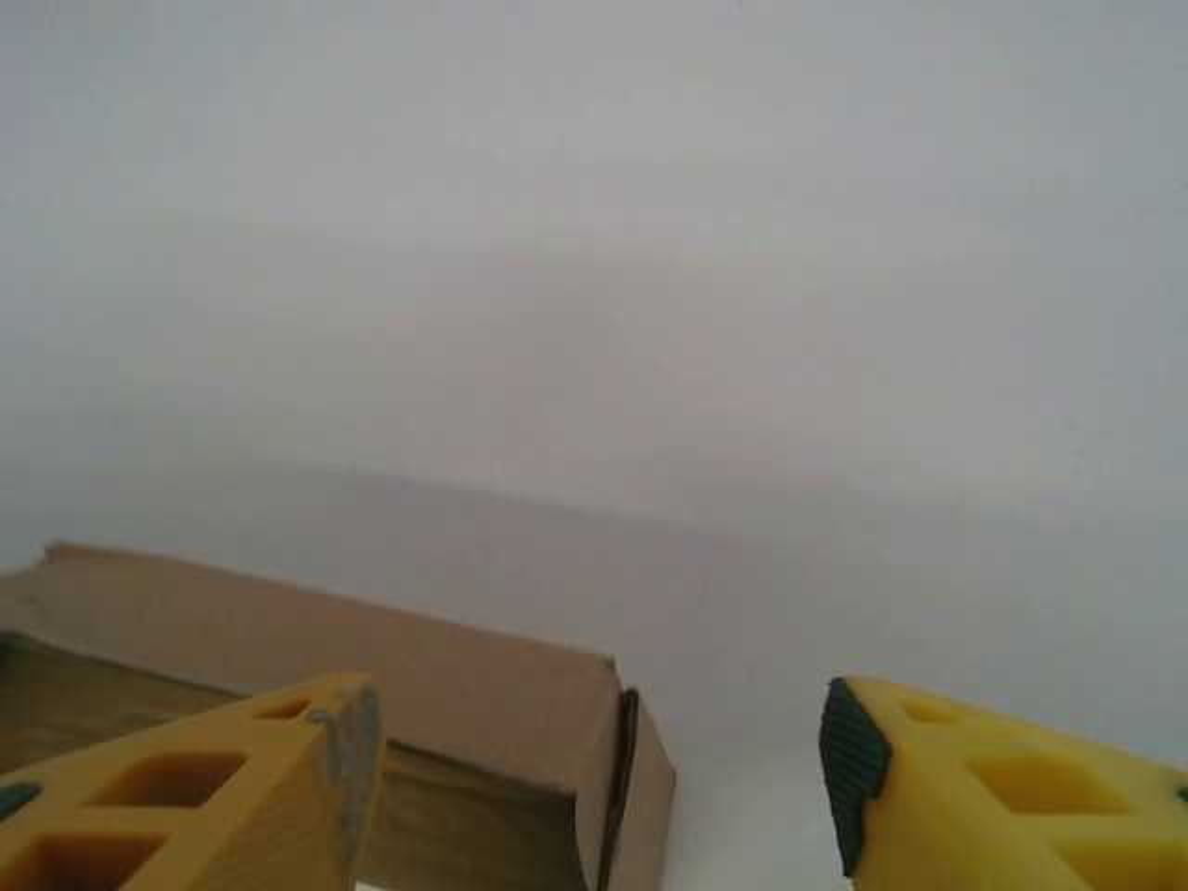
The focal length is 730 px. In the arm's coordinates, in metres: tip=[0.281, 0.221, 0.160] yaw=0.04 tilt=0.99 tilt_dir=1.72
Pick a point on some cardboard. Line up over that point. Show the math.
Cardboard: pixel (529, 778)
Going straight down, the gripper lands at: (689, 801)
Error right in the image ≈ -0.018 m
Error up in the image ≈ -0.003 m
Image right, in the arm's axes = (cos(yaw), sin(yaw)) = (cos(0.04), sin(0.04)) = (0.999, 0.040)
Image up, in the arm's axes = (-sin(yaw), cos(yaw)) = (-0.040, 0.999)
Move = error right · image right + error up · image up = -0.018 · (0.999, 0.040) + (-0.003) · (-0.040, 0.999) = (-0.018, -0.004) m
New position = tip + move = (0.281, 0.221) + (-0.018, -0.004) = (0.263, 0.217) m
Distance to move = √((-0.018)² + (-0.004)²) = 0.018 m
Already lined up (within 0.02 m)? 0.018 < 0.02, so yes
